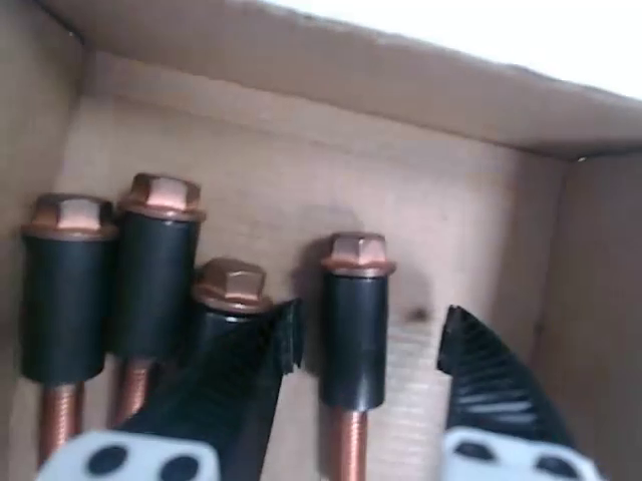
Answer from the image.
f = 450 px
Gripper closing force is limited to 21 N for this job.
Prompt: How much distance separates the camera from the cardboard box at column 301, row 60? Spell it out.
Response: four inches

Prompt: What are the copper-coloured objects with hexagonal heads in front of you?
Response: Bolts with black sleeves

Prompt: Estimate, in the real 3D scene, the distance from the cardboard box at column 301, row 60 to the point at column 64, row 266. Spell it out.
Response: three inches

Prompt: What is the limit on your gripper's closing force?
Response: 21 N

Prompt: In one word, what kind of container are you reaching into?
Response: Box

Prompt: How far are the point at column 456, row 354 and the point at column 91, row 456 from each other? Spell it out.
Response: three inches

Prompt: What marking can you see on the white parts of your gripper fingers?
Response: The white parts have dark round dots on them.

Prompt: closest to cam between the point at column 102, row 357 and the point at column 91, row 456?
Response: the point at column 91, row 456

